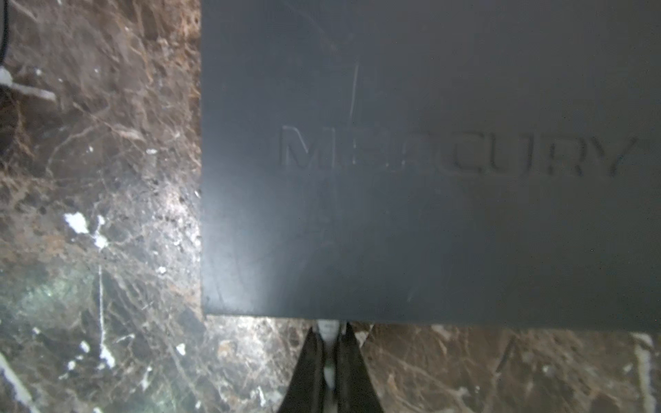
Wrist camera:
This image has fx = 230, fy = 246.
Looking through the wrist camera, do I go up or down to face the pale plug at (327,327) head-on?
up

